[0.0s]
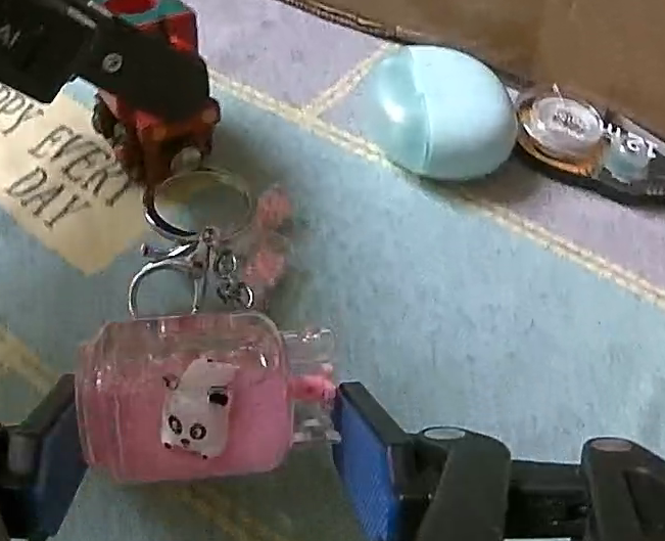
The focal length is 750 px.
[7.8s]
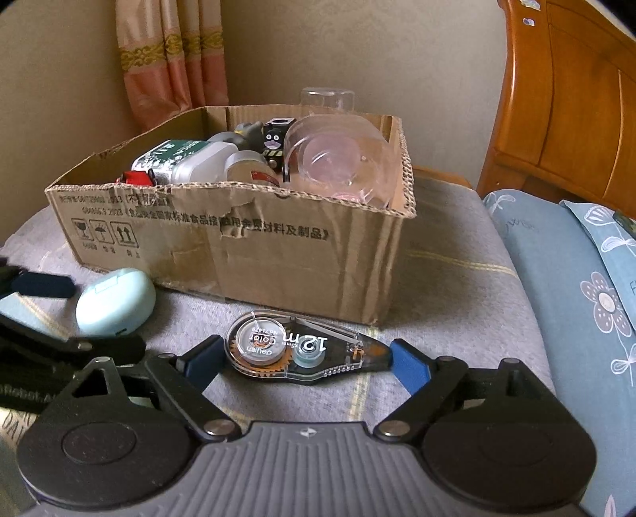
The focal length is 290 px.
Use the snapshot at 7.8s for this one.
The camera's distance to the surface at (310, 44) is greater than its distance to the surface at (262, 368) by 20.1 in.
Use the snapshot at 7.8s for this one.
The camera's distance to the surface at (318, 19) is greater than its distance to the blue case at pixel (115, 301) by 17.1 in.
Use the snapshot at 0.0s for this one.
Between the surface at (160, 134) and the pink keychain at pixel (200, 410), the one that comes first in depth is the pink keychain at pixel (200, 410).
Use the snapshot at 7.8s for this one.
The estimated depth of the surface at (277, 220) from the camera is 5.1 in.
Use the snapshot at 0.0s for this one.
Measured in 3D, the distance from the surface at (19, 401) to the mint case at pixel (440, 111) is 5.9 in.
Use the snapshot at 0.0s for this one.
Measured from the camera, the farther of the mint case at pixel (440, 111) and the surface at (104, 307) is the mint case at pixel (440, 111).
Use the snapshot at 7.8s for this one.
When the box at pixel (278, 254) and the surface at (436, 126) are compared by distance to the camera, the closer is the box at pixel (278, 254).
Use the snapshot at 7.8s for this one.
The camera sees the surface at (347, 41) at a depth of 24.3 in.
